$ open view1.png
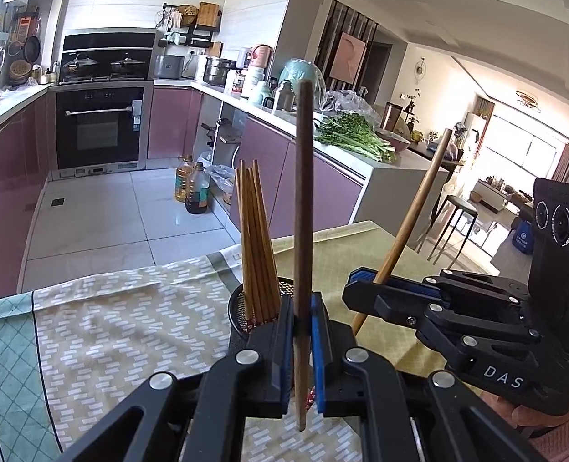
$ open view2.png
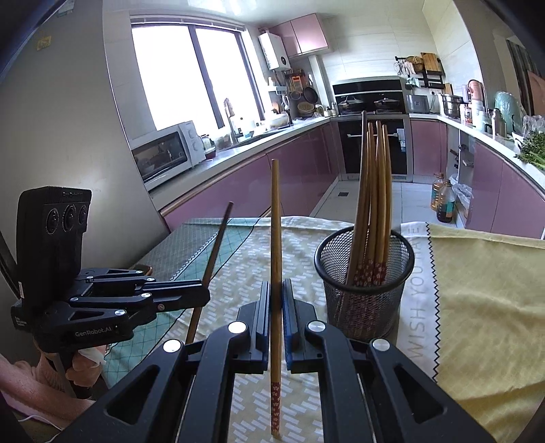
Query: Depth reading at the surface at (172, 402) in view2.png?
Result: roughly 4.5 cm
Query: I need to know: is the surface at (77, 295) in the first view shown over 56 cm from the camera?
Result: no
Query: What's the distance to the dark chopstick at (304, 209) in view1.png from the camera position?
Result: roughly 10.5 cm
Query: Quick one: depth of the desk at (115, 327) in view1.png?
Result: roughly 26.0 cm
